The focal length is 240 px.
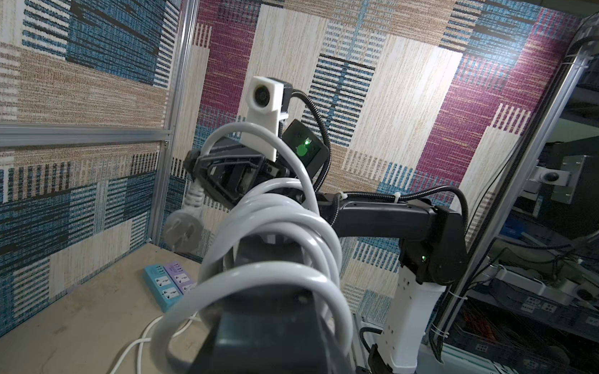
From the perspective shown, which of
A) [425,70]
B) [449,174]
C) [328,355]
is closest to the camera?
[328,355]

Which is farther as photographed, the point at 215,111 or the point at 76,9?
the point at 215,111

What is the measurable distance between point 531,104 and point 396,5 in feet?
1.405

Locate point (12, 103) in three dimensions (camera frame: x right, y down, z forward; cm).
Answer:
(-45.8, -12.6, 33.0)

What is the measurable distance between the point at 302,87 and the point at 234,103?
21.2 centimetres

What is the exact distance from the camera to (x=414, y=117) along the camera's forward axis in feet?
2.377

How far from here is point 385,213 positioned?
41.7 cm

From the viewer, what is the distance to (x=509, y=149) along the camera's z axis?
73.8 centimetres

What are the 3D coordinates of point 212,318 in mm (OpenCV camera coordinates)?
(-28, 39, 73)

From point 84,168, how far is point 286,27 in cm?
61.9

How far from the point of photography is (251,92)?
26.6cm

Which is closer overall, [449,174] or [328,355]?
[328,355]

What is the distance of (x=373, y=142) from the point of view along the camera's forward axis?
2.431 ft

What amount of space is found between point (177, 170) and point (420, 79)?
781mm

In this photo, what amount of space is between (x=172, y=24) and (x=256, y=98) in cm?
60.6

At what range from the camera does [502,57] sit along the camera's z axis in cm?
69.1

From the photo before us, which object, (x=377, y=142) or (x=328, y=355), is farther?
(x=377, y=142)

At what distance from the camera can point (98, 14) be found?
1.420 ft

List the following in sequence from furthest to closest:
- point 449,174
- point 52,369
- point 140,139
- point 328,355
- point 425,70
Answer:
point 449,174 > point 425,70 > point 140,139 > point 52,369 > point 328,355

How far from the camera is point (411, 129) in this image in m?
0.731

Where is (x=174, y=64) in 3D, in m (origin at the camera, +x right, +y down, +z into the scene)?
(-0.383, -0.351, 0.696)

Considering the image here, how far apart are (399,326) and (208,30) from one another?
0.856m

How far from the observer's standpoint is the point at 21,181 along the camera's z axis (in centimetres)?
37.5
